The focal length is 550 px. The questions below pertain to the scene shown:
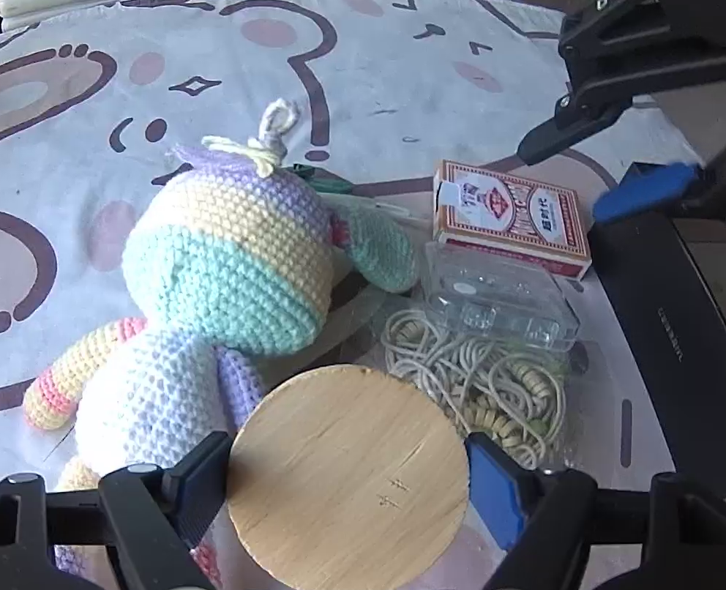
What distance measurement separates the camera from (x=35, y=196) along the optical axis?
0.282 meters

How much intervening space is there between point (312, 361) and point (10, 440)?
0.145 m

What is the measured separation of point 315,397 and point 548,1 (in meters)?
1.139

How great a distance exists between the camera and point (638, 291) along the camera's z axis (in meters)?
0.262

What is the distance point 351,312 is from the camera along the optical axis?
0.856ft

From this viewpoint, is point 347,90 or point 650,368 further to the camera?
point 347,90

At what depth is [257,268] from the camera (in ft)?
0.632

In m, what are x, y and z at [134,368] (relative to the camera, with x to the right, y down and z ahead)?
(-0.078, 0.025, 0.174)

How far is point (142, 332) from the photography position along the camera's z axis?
18.7 centimetres

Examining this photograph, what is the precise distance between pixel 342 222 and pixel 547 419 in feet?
0.402

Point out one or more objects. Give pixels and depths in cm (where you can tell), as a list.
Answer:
- round wooden disc (343, 522): 13.0 cm
- pastel crochet toy (226, 266): 19.0 cm
- bear-print cloth (58, 134): 31.5 cm
- clear plastic box (497, 295)

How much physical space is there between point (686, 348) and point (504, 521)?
0.174 m

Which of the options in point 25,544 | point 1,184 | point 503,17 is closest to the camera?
point 25,544

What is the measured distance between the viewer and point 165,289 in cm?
19.2

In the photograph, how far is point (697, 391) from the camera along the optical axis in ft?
0.728

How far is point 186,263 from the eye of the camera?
19.0cm

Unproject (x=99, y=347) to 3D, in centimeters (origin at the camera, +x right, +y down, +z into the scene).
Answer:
(-10.3, 2.0, 19.6)

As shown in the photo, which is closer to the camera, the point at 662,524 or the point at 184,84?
the point at 662,524
